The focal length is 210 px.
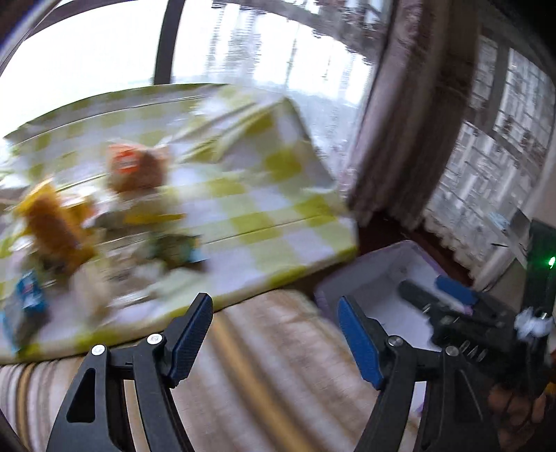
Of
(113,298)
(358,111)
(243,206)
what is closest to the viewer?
(113,298)

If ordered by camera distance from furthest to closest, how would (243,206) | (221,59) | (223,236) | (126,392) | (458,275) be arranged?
(458,275)
(221,59)
(243,206)
(223,236)
(126,392)

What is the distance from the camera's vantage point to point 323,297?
10.56 inches

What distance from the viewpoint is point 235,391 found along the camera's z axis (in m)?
0.120

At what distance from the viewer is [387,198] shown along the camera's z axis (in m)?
1.310

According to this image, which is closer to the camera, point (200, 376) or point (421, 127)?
point (200, 376)

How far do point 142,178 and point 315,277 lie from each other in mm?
258

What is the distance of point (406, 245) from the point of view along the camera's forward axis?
41.8 cm

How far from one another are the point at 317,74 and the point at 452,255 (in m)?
1.518

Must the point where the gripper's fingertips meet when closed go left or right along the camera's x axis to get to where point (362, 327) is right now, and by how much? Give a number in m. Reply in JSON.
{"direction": "right", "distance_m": 0.038}

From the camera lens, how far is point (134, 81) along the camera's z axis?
48.1 cm

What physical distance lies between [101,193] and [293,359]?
38.5 centimetres

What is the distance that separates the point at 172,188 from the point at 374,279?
448 millimetres

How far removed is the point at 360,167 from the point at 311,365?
1058mm

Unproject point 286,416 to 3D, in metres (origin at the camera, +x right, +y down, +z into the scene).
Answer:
(0.008, 0.118, 0.106)

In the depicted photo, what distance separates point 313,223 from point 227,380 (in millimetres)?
245

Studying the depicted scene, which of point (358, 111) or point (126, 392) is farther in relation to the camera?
point (358, 111)

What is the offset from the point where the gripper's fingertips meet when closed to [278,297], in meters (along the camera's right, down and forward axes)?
(0.003, 0.025, 0.083)

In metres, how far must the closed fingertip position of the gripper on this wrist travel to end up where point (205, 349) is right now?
0.078

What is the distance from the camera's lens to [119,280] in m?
0.174

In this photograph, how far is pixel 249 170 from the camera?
37.4 centimetres

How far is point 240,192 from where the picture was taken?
0.341 metres

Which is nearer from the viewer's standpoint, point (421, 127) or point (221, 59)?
point (221, 59)

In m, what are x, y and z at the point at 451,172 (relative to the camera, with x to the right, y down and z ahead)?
(1.157, -0.434, 1.011)

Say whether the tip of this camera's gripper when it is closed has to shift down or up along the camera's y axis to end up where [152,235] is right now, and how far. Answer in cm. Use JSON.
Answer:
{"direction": "up", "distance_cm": 3.9}

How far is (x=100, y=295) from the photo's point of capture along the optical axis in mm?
147

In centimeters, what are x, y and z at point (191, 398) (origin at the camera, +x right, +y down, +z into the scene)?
(-5.8, 11.1, 11.0)
